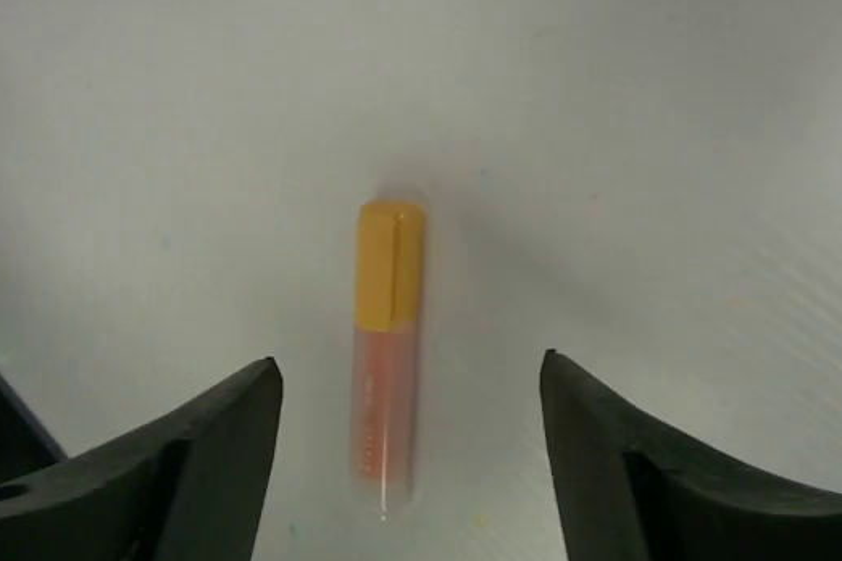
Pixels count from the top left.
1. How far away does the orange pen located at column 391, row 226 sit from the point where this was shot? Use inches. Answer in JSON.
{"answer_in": 9}
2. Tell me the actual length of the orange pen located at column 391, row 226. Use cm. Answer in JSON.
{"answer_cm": 12}
